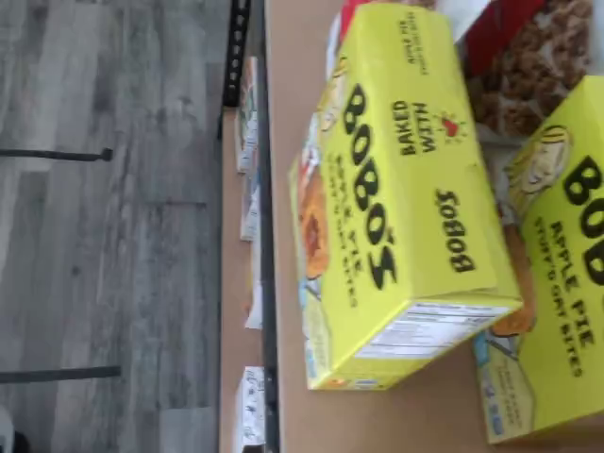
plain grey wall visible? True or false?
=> false
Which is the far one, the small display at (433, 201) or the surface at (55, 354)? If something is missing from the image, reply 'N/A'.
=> N/A
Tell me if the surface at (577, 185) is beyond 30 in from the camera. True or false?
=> false
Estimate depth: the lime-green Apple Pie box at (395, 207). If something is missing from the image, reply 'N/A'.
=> about 9.1 in
